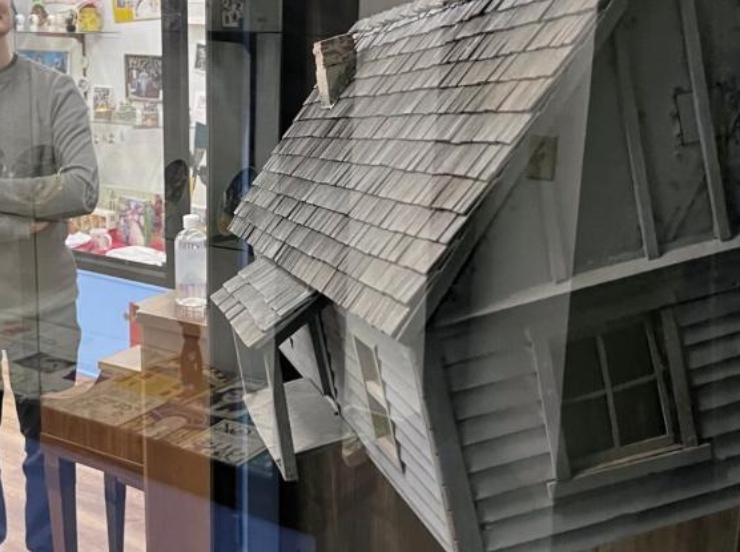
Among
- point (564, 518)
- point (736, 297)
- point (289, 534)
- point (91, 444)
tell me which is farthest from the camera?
point (91, 444)

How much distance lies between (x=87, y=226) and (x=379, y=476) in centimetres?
50

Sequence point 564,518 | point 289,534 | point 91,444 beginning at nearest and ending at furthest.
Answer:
point 564,518
point 289,534
point 91,444

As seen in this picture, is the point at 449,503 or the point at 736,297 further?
the point at 449,503

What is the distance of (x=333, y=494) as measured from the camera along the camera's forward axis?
78 centimetres

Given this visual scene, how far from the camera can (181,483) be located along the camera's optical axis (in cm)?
106

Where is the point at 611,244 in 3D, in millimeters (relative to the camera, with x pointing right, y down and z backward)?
(122, -17, -482)

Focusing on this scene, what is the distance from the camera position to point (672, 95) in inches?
17.7

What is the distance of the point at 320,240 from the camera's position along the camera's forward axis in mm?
611

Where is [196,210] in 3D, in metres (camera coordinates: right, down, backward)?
(-0.17, -0.06, -0.88)

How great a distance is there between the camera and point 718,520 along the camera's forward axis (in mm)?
461

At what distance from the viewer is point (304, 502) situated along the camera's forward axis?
84cm

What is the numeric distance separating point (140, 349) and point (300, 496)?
283 mm

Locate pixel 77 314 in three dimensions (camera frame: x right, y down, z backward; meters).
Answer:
(-0.35, 0.05, -1.08)

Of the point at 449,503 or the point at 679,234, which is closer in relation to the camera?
the point at 679,234

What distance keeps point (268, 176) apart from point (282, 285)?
123mm

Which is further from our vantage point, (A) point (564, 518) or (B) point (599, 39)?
(A) point (564, 518)

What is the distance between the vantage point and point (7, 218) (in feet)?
3.56

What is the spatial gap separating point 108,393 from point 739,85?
0.86m

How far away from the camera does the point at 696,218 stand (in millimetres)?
446

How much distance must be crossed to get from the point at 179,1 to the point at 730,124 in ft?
1.86

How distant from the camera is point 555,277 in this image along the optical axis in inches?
19.6

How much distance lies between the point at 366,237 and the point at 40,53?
584 millimetres
